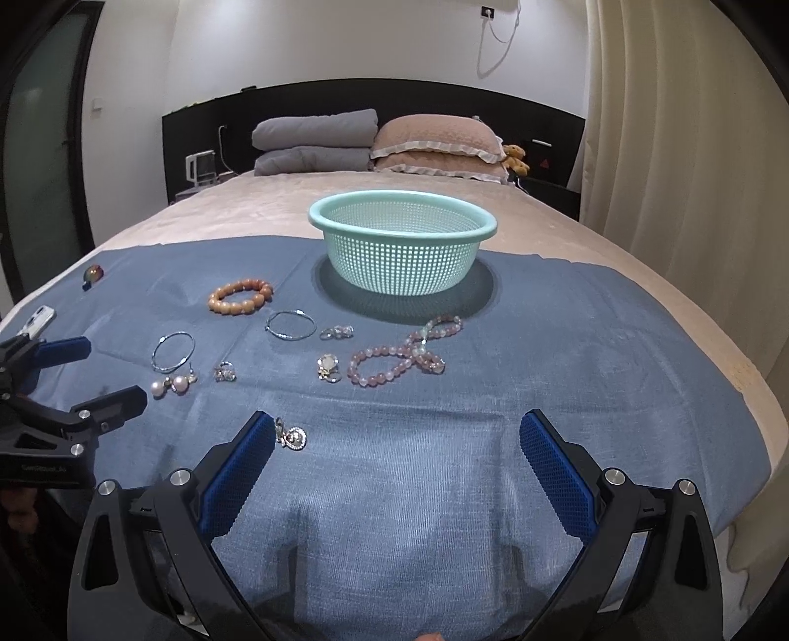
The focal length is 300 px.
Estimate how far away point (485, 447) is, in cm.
16.8
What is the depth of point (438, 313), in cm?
29.0
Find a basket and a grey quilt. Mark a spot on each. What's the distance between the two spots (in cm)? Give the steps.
Basket: at (401, 243), depth ≈ 23.9 cm
Grey quilt: at (412, 519), depth ≈ 13.3 cm
Difference in the image plane ≈ 16.7 cm
Depth difference = 23.9 − 13.3 = 10.6 cm
Straight-line distance = √(difference in the image plane² + depth difference²) = √(16.7² + 10.6²) = 19.8 cm
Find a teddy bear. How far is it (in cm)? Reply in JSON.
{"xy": [516, 154], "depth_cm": 150.8}
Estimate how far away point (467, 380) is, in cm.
21.1
